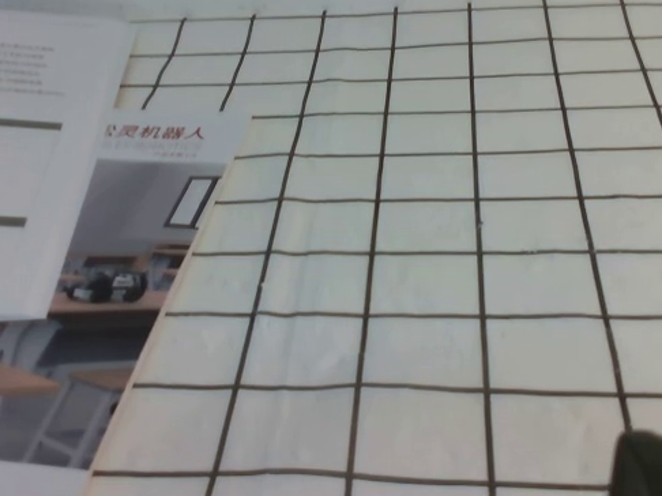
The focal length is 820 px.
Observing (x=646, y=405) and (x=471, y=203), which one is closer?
(x=646, y=405)

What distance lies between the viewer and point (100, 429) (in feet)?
1.023

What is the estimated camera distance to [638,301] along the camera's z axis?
1.120 feet

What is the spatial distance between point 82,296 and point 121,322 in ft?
0.087

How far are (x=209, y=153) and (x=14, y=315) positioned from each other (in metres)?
0.138

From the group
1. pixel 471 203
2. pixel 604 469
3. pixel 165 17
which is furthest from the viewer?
pixel 165 17

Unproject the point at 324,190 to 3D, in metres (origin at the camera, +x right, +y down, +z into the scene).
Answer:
(-0.003, -0.029, 0.415)

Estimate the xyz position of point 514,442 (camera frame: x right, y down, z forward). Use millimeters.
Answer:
(66, 70, 295)

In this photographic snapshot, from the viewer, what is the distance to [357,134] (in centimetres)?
45.0

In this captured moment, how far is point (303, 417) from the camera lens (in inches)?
12.19

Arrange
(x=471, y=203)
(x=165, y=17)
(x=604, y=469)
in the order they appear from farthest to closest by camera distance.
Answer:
(x=165, y=17)
(x=471, y=203)
(x=604, y=469)

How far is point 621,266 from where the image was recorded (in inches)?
14.09

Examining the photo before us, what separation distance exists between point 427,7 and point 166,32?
0.565ft

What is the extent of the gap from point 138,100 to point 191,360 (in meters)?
0.212

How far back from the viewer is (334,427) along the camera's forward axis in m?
0.305

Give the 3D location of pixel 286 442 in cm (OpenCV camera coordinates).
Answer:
(-1.6, 7.1, 30.2)

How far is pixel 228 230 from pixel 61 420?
121 millimetres

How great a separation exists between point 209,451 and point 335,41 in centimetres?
30.9

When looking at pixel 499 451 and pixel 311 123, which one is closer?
pixel 499 451

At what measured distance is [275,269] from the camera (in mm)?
373

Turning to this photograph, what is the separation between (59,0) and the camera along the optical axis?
57.2cm

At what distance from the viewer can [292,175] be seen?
16.74 inches
